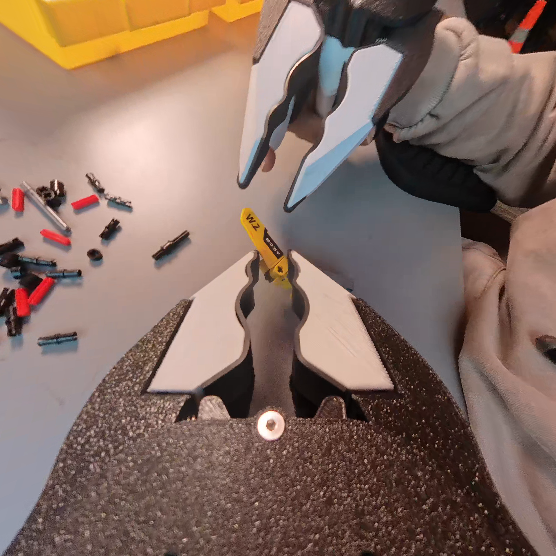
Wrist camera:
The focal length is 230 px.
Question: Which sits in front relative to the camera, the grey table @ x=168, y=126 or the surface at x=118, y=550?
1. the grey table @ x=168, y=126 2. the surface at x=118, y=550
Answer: 2

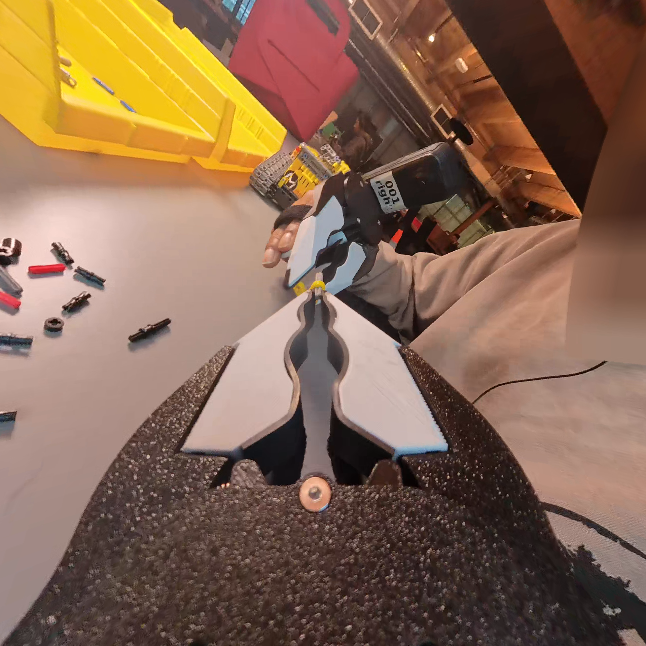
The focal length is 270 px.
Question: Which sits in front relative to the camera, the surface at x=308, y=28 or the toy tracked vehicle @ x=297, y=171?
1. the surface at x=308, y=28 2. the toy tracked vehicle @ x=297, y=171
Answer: 2

